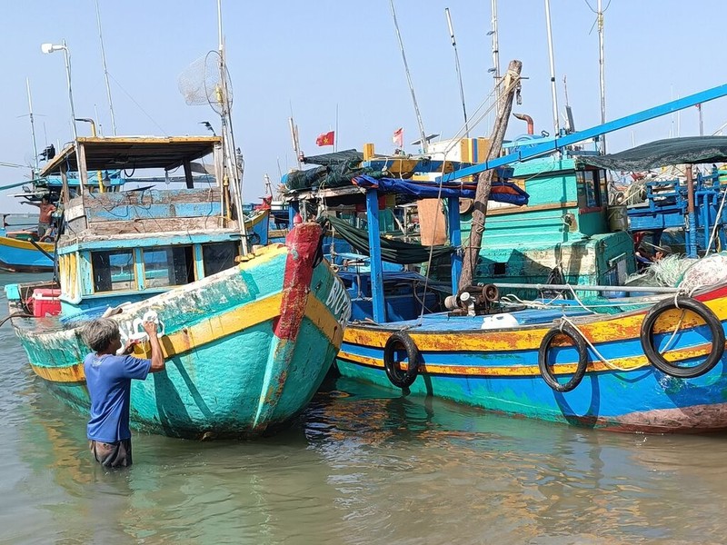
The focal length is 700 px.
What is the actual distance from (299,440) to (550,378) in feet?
8.56

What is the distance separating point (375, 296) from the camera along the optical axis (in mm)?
9469

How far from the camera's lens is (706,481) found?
5484 mm

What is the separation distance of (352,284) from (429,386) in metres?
3.41

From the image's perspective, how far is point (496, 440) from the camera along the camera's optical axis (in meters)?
6.91

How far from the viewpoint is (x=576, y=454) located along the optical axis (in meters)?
6.33

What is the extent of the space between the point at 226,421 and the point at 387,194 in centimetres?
426

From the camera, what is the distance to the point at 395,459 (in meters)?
6.45

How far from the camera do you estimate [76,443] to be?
7531 millimetres

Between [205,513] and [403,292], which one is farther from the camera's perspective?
[403,292]

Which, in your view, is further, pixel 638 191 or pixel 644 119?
pixel 638 191

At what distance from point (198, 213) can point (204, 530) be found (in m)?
4.86

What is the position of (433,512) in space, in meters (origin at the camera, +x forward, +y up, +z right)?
(5.14, -1.77, 0.51)

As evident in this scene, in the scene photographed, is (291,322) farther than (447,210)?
No

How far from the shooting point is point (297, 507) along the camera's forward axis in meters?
5.41

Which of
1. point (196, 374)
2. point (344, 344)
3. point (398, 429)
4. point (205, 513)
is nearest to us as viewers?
point (205, 513)

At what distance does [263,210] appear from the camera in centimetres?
2422

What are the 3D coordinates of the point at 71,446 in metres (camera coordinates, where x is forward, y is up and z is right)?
(7.43, -1.86, -3.12)

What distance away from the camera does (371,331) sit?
9094mm

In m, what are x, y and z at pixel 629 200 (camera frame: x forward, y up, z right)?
(18.12, 1.88, 6.92)

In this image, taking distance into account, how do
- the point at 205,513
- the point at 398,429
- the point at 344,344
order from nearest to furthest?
the point at 205,513
the point at 398,429
the point at 344,344

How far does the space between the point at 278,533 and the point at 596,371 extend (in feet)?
11.5

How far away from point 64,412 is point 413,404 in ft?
14.9
